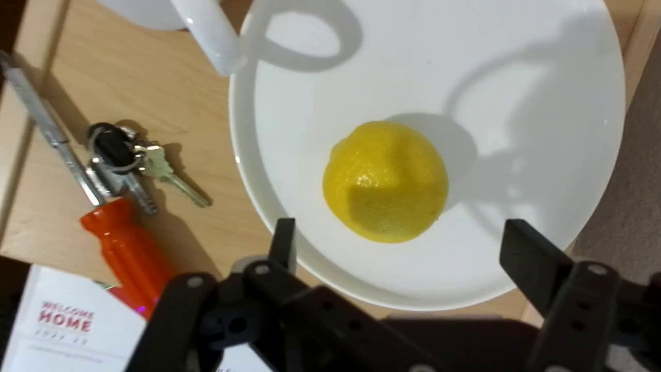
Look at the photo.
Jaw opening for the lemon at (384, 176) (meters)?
0.068m
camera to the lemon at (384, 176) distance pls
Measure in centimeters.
19.7cm
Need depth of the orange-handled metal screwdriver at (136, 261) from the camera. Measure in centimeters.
21.9cm
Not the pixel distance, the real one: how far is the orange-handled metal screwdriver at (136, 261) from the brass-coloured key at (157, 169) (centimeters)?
5.5cm
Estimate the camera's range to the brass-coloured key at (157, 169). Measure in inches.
9.1in
